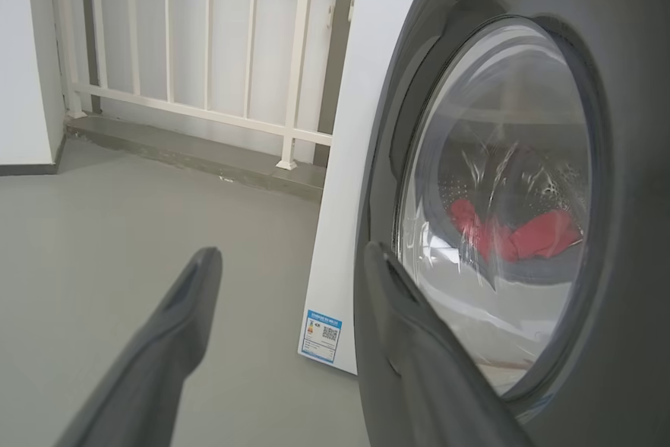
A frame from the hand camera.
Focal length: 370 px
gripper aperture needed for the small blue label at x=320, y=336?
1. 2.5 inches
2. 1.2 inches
1. 2.5 inches
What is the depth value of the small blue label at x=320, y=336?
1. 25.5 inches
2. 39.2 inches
1. 25.5 inches
